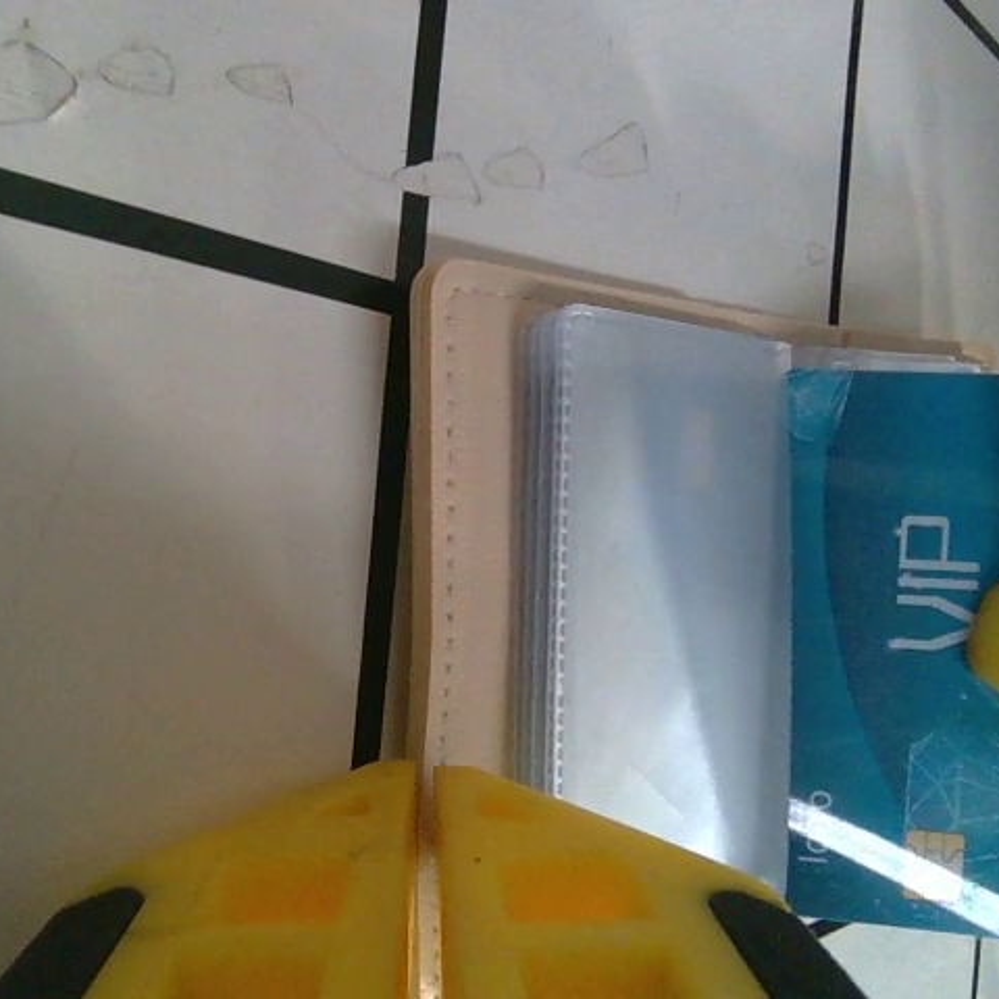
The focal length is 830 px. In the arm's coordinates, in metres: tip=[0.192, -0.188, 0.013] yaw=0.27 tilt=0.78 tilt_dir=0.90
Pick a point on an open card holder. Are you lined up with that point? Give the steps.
Open card holder: at (446, 519)
Where the gripper would land if lowered straight down: (389, 787)
Error right in the image: about 0.004 m
Error up in the image: about 0.033 m
Image right, in the arm's axes = (cos(yaw), sin(yaw)) = (cos(0.27), sin(0.27)) = (0.964, 0.267)
Image up, in the arm's axes = (-sin(yaw), cos(yaw)) = (-0.267, 0.964)
Move = error right * image right + error up * image up = 0.004 * (0.964, 0.267) + 0.033 * (-0.267, 0.964) = (-0.005, 0.033) m
New position = tip + move = (0.192, -0.188) + (-0.005, 0.033) = (0.187, -0.155) m
Distance to move = sqrt((-0.005)^2 + 0.033^2) = 0.033 m
Lined up (within 0.02 m)? 0.033 >= 0.02, so no
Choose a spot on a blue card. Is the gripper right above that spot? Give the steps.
Blue card: at (916, 669)
Where the gripper would land if lowered straight down: (389, 787)
Error right in the image: about 0.077 m
Error up in the image: about 0.009 m
Image right, in the arm's axes = (cos(yaw), sin(yaw)) = (cos(0.27), sin(0.27)) = (0.964, 0.267)
Image up, in the arm's axes = (-sin(yaw), cos(yaw)) = (-0.267, 0.964)
Move = error right * image right + error up * image up = 0.077 * (0.964, 0.267) + 0.009 * (-0.267, 0.964) = (0.072, 0.029) m
New position = tip + move = (0.192, -0.188) + (0.072, 0.029) = (0.264, -0.159) m
Distance to move = sqrt(0.072^2 + 0.029^2) = 0.078 m
Lined up (within 0.02 m)? 0.078 >= 0.02, so no
